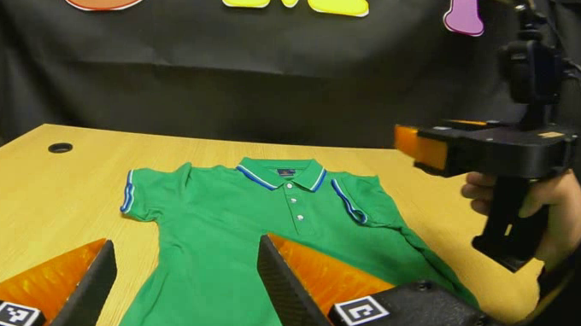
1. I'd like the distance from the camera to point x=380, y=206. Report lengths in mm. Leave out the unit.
383
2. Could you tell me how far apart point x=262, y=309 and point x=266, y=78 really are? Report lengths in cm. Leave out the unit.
47.1
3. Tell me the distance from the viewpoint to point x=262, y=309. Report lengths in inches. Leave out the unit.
8.5
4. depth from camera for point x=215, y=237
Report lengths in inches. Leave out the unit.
11.2
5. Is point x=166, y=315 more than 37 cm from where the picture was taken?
no
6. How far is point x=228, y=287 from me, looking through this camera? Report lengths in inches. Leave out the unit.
9.1
